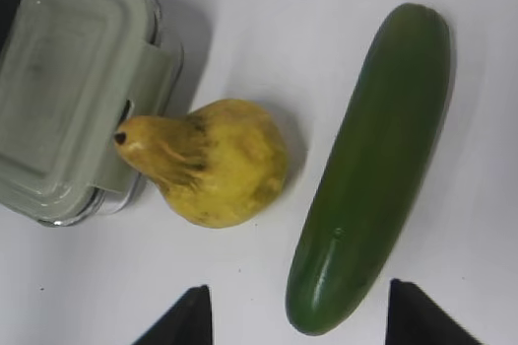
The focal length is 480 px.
**Question:** Range to the pear (inches)? Spell it out.
**Answer:** Nine inches

**Question:** The cucumber closer than 6.4 inches to the fingertips?
**Answer:** Yes

